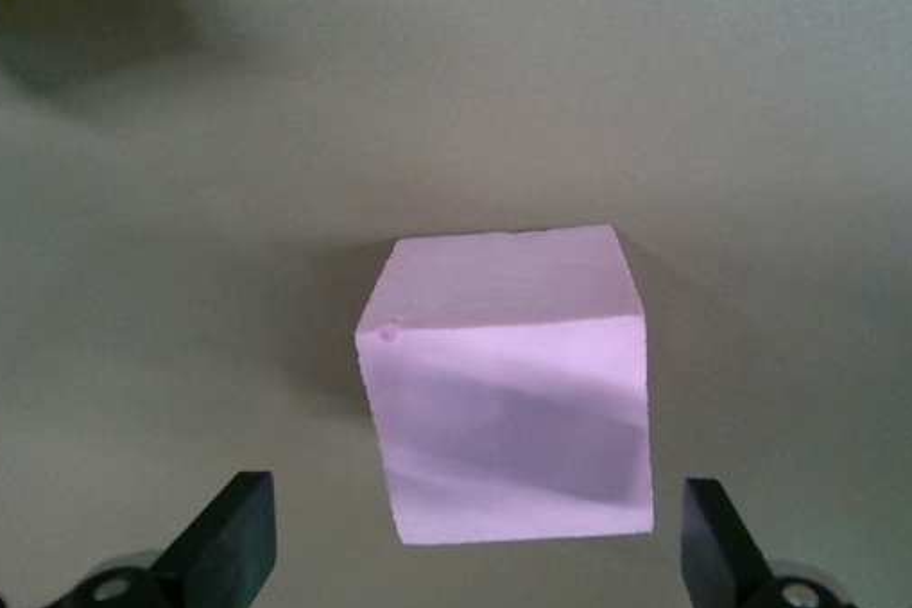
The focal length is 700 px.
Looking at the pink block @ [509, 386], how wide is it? That'd be about 6.2 cm.
